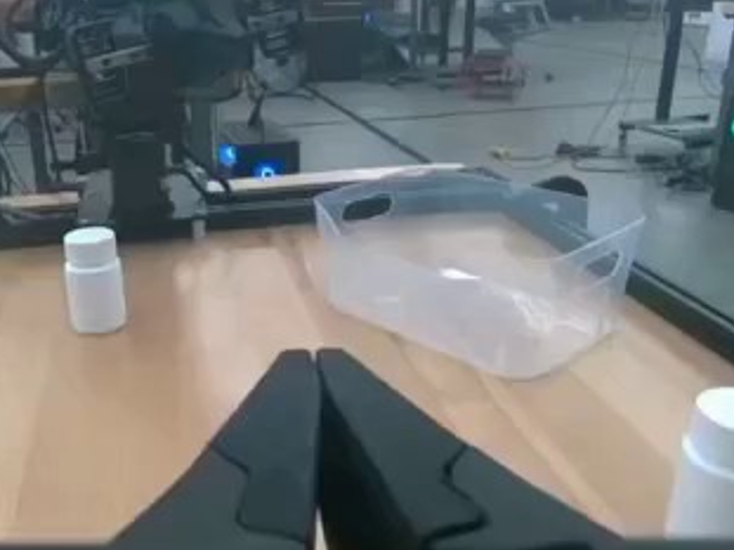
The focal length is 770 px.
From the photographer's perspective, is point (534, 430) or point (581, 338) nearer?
point (534, 430)

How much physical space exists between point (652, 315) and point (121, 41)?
1.406ft

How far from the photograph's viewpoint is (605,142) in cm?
431.4

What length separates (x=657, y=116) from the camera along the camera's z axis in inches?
182.61

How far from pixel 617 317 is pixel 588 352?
0.128ft

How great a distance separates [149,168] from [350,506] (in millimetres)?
674

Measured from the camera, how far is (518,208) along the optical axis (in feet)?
2.01

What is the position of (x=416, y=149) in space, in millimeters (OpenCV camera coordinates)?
(228, -612, 3866)

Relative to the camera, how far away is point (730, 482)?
33.2 cm

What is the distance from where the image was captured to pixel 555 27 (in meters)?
4.86

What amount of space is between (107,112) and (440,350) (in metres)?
0.29

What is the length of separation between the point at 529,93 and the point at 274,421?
5.04 m

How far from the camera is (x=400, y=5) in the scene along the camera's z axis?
4617mm

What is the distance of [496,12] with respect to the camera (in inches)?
187.77

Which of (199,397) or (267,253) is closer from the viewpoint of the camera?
(199,397)

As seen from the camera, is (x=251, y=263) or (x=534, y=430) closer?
(x=534, y=430)

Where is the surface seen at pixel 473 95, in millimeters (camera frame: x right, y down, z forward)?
(633, -1103, 4901)

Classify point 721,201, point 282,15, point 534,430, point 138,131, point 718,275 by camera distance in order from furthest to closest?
point 721,201, point 718,275, point 138,131, point 282,15, point 534,430

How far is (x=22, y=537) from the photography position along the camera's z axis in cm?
33.8

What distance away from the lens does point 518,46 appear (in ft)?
16.25

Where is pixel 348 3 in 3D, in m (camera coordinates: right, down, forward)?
(-0.120, -1.579, 4.520)

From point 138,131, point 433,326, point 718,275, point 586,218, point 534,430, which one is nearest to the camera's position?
point 534,430

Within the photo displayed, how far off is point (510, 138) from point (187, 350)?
3.77m
